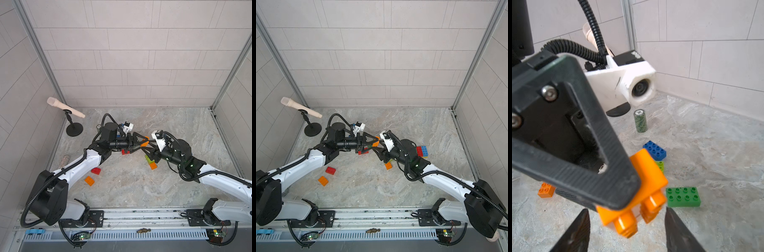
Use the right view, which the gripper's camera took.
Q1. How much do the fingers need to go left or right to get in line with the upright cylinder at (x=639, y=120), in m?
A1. 0.045m right

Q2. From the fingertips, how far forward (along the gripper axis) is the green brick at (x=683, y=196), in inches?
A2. Roughly 5.9in

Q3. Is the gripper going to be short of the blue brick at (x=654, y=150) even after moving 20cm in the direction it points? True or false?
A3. True

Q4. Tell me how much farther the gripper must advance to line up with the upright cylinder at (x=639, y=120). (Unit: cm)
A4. Roughly 38.9cm

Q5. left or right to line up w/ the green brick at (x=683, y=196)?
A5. Right

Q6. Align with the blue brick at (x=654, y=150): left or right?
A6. Right

